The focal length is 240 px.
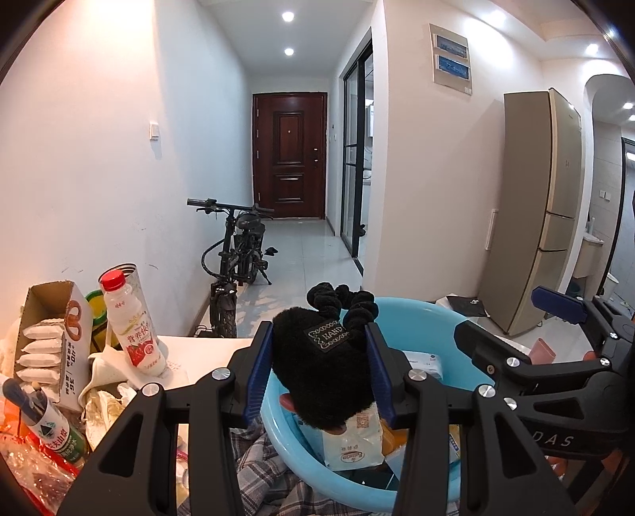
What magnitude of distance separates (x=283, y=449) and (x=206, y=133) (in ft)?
6.675

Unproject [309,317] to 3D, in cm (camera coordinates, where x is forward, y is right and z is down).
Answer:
(11.7, -0.3, 2.5)

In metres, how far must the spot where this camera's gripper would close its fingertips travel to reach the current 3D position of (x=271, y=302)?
1.770

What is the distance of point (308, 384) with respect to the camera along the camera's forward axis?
0.096 m

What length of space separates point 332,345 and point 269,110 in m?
4.019

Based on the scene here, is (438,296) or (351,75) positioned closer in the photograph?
(438,296)

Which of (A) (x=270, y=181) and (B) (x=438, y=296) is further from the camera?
(A) (x=270, y=181)

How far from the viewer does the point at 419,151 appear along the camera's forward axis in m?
1.247

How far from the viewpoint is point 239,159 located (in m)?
2.737

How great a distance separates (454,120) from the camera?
1156 millimetres

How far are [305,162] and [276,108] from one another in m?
1.022

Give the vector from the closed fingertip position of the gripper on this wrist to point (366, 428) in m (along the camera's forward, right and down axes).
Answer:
(0.060, 0.048, 0.120)

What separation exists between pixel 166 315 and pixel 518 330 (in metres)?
2.340

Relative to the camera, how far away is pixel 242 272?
169.8cm

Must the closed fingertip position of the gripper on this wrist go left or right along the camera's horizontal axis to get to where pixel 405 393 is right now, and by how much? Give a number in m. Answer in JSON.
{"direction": "right", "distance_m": 0.030}

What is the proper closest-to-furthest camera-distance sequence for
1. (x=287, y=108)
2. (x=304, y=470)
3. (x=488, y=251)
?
(x=304, y=470), (x=488, y=251), (x=287, y=108)

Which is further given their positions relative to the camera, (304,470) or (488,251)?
(488,251)

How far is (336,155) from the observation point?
10.023 feet

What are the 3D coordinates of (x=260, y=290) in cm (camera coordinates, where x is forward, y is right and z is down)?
(199.0, -46.2, 21.3)

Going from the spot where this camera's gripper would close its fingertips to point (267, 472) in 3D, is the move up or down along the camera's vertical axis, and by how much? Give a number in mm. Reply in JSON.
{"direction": "down", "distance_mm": 183}

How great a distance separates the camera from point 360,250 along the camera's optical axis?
8.612 ft

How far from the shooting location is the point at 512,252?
128.5 centimetres

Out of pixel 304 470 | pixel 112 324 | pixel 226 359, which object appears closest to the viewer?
pixel 304 470

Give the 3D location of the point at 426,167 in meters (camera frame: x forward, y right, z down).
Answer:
(1.288, 0.671, -0.595)

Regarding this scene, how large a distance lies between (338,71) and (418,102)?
1.976 meters

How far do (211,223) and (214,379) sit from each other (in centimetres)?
203.9

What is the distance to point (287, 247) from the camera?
2916 mm
